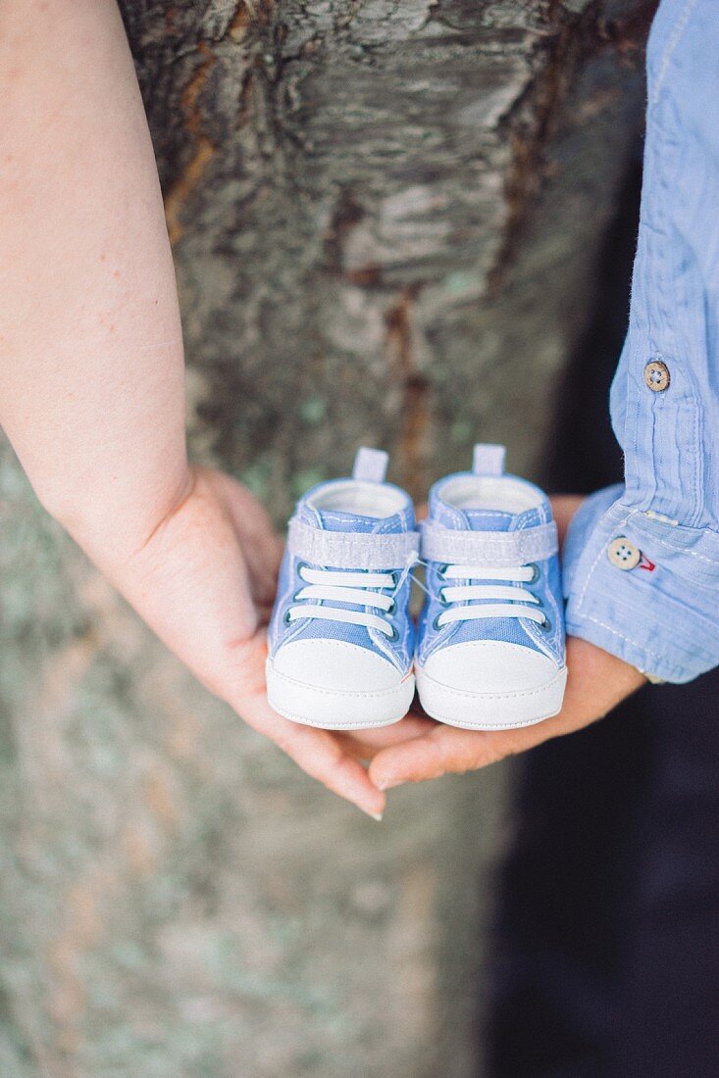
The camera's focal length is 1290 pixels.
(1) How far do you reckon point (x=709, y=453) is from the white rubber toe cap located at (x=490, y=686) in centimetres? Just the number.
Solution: 11.3
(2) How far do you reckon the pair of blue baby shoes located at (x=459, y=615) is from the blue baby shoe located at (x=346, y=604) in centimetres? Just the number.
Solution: 4.3
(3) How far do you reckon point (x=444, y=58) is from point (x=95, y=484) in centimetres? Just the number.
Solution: 21.7
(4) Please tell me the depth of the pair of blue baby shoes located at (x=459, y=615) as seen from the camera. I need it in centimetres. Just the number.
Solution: 48.7
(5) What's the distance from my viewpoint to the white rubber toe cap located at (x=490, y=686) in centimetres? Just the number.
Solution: 46.5
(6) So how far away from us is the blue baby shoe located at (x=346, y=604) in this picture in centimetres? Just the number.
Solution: 49.2
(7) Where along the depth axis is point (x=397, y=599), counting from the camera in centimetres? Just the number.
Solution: 50.2
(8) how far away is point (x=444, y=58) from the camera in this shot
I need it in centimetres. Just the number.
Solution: 50.8
